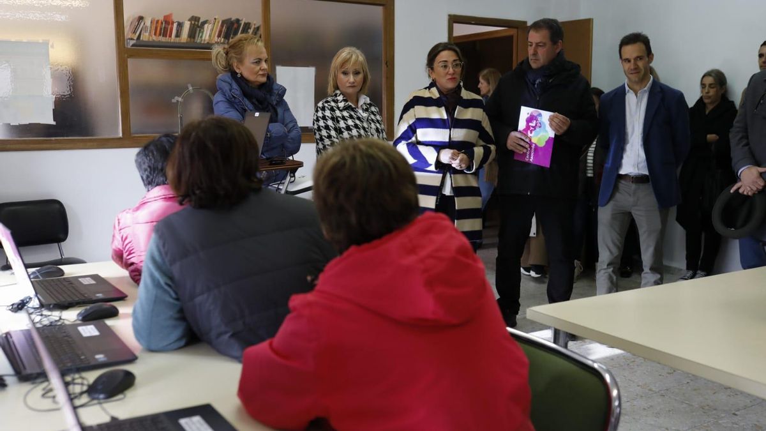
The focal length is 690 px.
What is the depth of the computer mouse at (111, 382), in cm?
140.2
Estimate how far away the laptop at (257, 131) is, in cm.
317.4
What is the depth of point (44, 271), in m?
2.457
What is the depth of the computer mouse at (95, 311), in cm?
191.5
